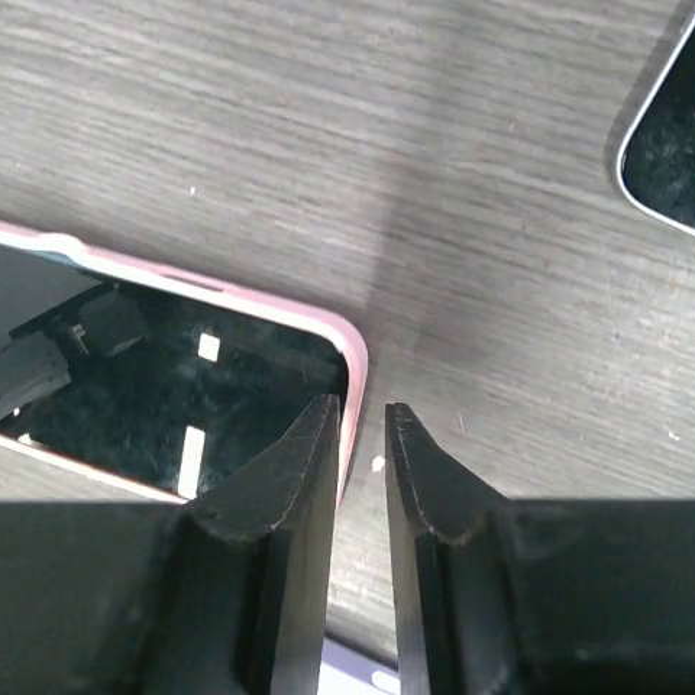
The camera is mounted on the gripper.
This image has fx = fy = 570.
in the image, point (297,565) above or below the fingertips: below
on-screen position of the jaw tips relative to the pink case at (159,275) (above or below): below
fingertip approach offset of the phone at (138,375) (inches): 0.9
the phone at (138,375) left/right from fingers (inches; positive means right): -2.7
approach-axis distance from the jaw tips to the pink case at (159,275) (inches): 1.5
